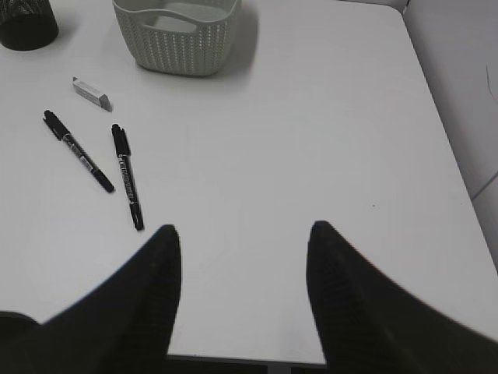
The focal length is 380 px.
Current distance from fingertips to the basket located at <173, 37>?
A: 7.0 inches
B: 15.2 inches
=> B
